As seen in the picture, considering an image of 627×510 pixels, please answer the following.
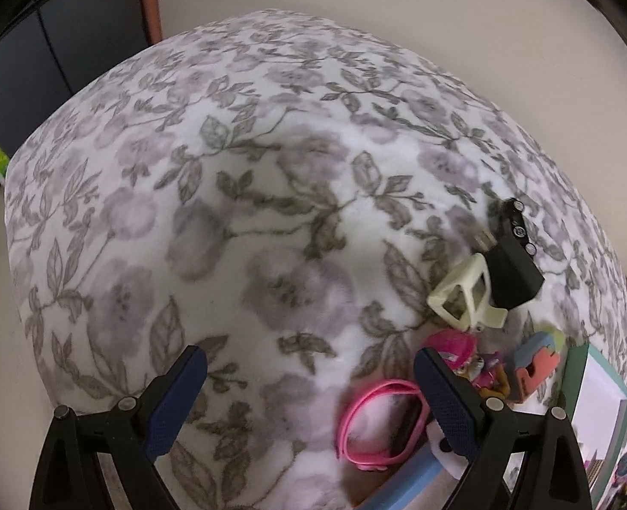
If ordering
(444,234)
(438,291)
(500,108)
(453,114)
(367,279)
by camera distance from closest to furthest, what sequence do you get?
(438,291)
(367,279)
(444,234)
(453,114)
(500,108)

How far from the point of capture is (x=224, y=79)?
10.10 inches

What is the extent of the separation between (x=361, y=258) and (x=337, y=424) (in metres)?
0.11

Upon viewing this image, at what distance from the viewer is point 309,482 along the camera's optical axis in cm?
11.4

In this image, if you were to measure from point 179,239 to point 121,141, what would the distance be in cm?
16.3

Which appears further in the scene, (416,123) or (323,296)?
(416,123)

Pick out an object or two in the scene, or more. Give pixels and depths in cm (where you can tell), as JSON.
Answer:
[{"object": "blue case", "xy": [399, 491], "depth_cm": 9.2}, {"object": "pink band", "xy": [378, 422]}, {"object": "black block", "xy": [511, 272], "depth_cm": 15.1}, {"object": "floral blanket", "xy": [267, 174], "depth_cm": 19.7}]

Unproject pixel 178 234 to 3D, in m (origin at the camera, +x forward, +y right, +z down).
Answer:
(0.170, -0.096, -0.016)

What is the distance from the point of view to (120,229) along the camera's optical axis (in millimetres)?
167

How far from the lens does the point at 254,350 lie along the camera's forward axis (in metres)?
0.15

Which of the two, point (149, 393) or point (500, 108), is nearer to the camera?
point (149, 393)

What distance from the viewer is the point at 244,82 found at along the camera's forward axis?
0.25 m

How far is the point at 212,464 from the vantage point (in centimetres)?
11.3

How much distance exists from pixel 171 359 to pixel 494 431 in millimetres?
167

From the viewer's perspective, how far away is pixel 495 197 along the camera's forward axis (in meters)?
0.22

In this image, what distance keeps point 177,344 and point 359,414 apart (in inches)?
4.74

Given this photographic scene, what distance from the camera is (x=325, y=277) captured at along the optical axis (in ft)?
0.55

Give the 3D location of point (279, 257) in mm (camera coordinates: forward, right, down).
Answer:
(171, -22, 2)
